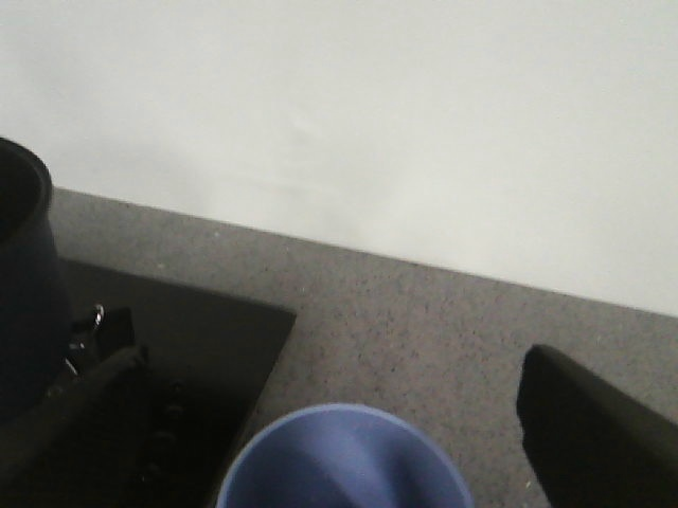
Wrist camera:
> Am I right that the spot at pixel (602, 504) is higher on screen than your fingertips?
no
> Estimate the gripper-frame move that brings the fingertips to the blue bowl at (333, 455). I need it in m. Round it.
left: 0.00 m, then down: 0.08 m, then forward: 0.07 m
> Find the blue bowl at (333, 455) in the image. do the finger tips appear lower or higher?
higher
